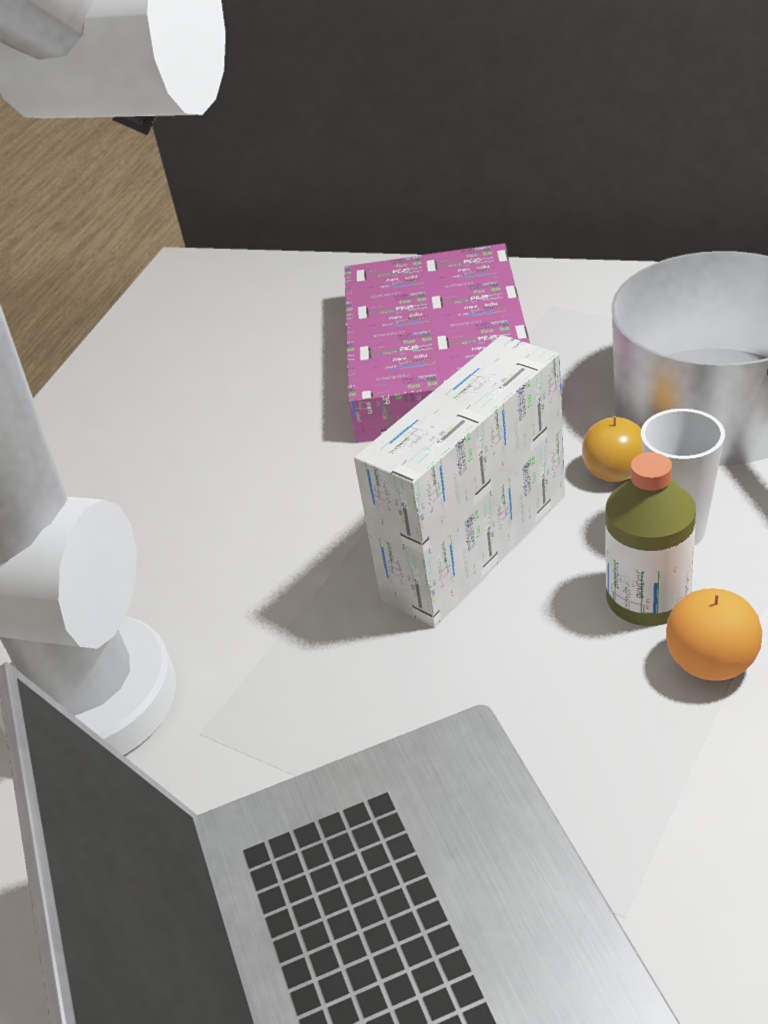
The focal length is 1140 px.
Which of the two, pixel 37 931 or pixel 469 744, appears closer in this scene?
pixel 37 931

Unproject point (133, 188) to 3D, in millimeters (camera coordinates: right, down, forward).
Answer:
(-806, -1041, 3685)

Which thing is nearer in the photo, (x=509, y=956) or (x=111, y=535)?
(x=509, y=956)

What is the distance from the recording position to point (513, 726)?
878mm

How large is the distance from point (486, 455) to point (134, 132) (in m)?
3.509

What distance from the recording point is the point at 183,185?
1.581 metres

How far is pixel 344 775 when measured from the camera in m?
0.850

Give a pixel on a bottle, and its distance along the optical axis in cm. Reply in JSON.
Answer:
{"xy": [649, 543], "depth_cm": 87.6}

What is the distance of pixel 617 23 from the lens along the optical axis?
1271 mm

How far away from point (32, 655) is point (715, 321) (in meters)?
0.757

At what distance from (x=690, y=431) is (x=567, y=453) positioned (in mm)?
164

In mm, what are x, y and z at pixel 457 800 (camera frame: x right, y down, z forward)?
(53, 207, 820)

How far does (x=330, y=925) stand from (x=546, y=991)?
147 millimetres

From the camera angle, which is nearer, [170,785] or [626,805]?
[626,805]

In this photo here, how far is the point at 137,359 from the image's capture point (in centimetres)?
135.6

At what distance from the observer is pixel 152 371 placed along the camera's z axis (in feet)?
4.369

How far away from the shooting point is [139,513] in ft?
3.727

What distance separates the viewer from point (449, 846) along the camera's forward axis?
2.601 ft
